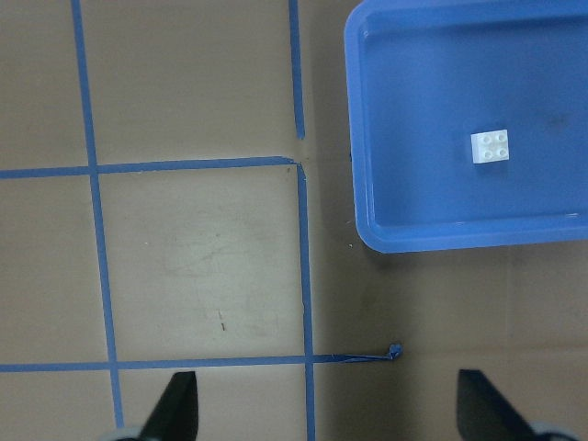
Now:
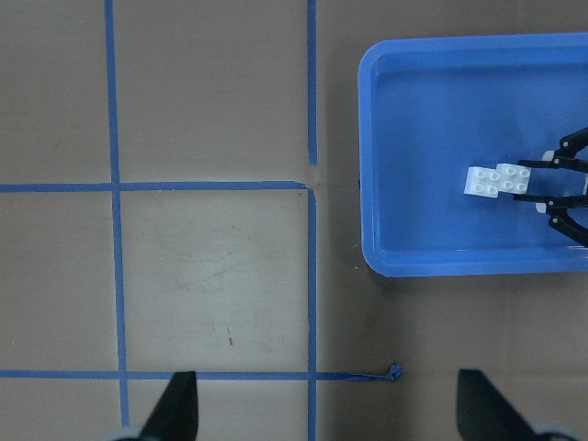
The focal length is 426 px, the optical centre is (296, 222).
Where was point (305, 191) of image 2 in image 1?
[294, 166]
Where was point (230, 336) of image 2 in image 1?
[222, 321]
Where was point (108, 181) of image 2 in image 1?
[85, 164]
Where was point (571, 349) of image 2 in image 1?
[578, 321]
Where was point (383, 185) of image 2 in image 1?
[376, 156]
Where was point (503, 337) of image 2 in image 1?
[507, 311]
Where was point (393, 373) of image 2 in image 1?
[393, 353]
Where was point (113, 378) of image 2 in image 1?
[103, 369]
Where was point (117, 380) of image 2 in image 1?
[107, 371]
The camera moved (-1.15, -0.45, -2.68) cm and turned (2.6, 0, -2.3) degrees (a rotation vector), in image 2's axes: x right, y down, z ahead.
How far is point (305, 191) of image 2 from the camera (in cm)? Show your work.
In image 1: (294, 166)
Lens distortion: small
Without the rotation = (294, 166) rotated by (-2.6, 0, 2.3) degrees = (296, 186)
Shift in x = 296 - 305 = -9 px, too small to triangulate
Depth by eye ≈ 51.7 cm
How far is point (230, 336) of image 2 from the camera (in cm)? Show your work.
In image 1: (222, 321)
Lens distortion: small
Without the rotation = (222, 321) rotated by (-2.6, 0, 2.3) degrees = (217, 338)
Shift in x = 217 - 230 = -13 px
Pixels from centre = 217 - 296 = -79 px
Depth = (focal length * move right - pixels from centre * move ahead) / shift = (426 * (-1.15) - (-79) * (-2.68)) / (-13) = (-489.9 - 211.72) / (-13) = -701.62 / (-13) = 54.0 cm
